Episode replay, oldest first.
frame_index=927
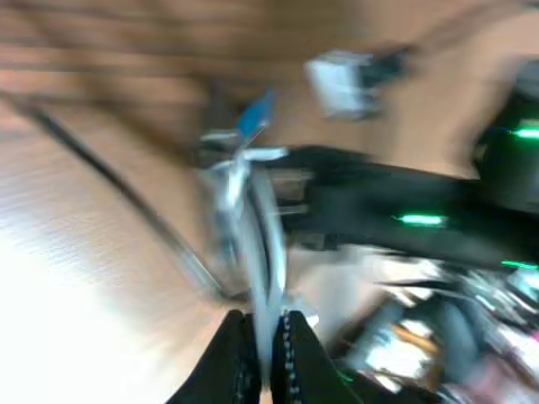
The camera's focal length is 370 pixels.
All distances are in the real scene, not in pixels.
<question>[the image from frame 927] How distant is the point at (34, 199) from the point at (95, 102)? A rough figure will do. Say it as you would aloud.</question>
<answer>Three inches</answer>
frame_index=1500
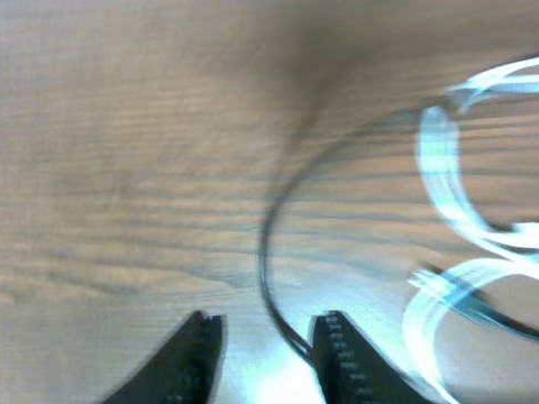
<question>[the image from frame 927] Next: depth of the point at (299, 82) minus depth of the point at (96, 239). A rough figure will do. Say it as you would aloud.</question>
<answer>Six inches</answer>
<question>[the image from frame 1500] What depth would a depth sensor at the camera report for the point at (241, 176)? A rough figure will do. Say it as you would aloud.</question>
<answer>Nine inches</answer>
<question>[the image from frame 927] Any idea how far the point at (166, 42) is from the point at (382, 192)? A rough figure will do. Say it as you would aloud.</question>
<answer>Seven inches</answer>
